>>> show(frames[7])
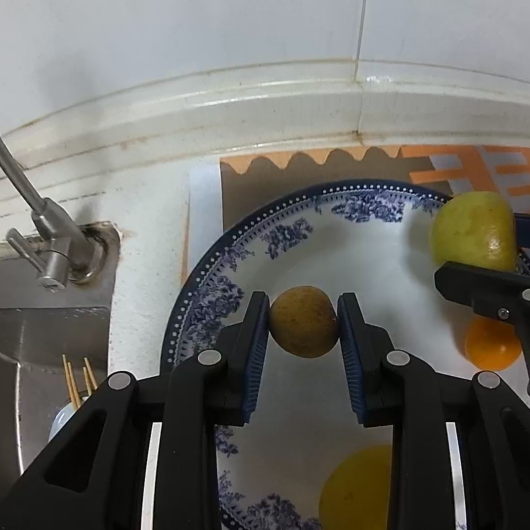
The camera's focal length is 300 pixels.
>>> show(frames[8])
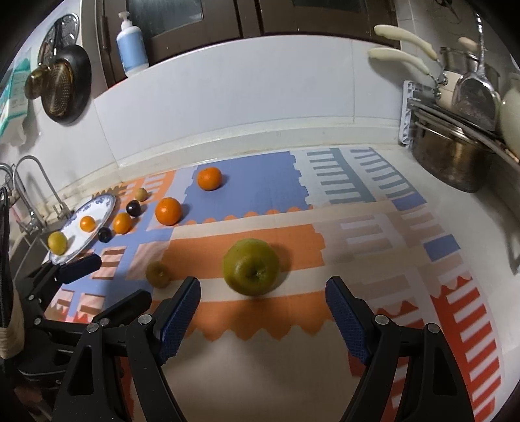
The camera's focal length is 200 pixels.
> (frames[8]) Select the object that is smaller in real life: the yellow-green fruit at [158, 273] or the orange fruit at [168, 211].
the yellow-green fruit
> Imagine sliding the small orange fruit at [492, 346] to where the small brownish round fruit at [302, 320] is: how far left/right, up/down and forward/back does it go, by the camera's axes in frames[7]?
8.7 centimetres to the left; 2.3 centimetres up; 1.0 centimetres back
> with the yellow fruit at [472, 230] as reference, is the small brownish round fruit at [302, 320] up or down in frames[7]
down
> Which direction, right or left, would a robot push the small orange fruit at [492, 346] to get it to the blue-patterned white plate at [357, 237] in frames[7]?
left
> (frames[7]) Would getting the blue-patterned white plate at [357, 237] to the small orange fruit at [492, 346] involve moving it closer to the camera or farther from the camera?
closer
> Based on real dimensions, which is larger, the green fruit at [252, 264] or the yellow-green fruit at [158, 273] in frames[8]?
the green fruit
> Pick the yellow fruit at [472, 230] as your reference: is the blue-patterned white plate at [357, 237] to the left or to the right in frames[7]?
left
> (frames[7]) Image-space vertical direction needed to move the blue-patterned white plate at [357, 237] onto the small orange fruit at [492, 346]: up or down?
down
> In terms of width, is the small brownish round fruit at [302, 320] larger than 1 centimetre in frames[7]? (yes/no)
yes
